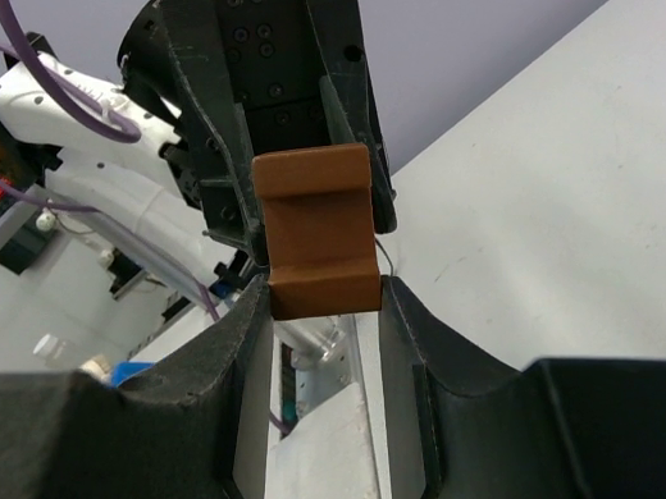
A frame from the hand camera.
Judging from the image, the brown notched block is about 4.4 cm long.
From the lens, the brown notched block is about 12.7 cm away.
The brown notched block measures 2.8 cm across.
